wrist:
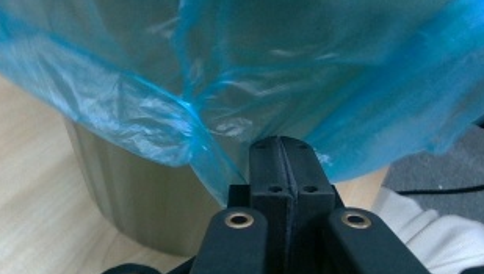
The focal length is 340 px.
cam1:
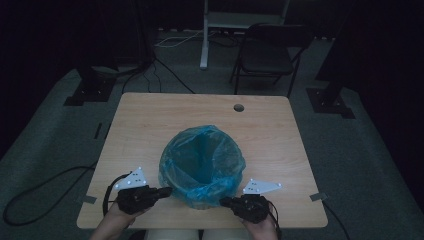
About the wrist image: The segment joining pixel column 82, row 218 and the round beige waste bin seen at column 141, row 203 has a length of 6.3cm.
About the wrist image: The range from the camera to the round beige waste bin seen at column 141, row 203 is 18.2cm.
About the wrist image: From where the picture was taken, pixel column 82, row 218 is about 21.8cm away.
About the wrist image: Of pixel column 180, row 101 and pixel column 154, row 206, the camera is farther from pixel column 154, row 206.
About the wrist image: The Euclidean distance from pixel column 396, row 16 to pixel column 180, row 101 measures 7.7cm.
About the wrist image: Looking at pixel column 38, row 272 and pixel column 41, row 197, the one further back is pixel column 41, row 197.
